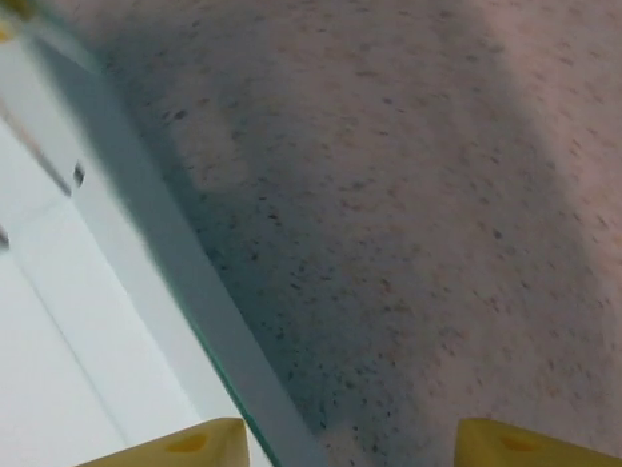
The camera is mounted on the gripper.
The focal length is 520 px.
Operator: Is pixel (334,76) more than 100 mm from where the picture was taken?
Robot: Yes
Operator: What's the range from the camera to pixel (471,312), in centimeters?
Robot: 21.8
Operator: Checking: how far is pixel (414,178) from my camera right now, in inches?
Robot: 8.8
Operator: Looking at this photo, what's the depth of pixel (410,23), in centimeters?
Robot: 22.7
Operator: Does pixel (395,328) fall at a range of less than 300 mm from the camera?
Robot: Yes
